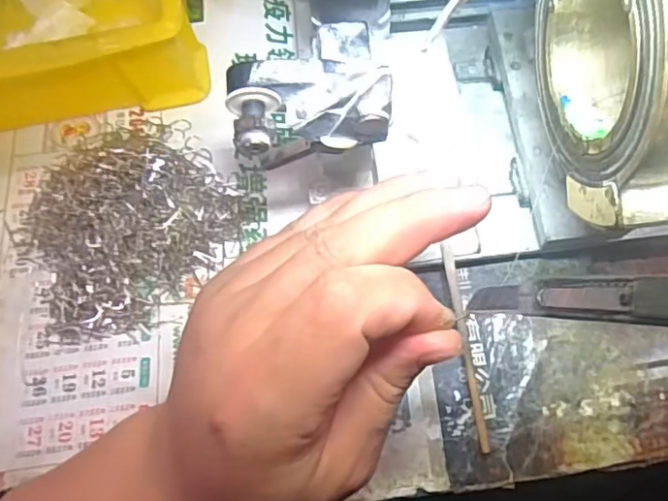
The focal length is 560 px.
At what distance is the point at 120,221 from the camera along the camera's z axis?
0.318 meters

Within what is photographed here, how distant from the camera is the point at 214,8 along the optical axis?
0.363 meters

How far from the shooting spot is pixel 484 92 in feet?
1.034

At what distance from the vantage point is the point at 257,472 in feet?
0.558

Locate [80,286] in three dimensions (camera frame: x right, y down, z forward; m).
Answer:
(-0.130, 0.017, 0.312)

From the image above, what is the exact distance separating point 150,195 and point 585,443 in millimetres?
262

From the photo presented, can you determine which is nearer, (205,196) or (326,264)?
(326,264)

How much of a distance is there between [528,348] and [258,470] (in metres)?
0.175

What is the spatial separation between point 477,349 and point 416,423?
0.158ft

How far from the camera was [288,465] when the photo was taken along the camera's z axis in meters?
0.172

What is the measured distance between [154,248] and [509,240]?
189 millimetres

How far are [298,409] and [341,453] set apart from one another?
0.036 m

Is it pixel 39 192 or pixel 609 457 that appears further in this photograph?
pixel 39 192

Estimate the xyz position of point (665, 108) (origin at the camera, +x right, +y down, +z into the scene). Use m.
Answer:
(0.090, -0.039, 0.142)

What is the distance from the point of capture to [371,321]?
0.515 ft

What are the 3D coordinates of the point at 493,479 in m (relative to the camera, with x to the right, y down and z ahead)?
(0.079, 0.109, 0.281)

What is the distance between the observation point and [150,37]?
278 mm

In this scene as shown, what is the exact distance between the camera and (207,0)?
36.6 centimetres

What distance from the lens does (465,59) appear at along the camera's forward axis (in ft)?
1.045

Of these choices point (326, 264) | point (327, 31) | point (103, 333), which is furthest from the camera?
point (103, 333)

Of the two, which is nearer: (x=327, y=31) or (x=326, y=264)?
(x=326, y=264)

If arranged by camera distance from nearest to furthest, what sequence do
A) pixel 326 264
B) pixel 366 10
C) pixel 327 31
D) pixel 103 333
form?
pixel 326 264
pixel 327 31
pixel 366 10
pixel 103 333

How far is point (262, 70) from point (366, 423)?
125mm
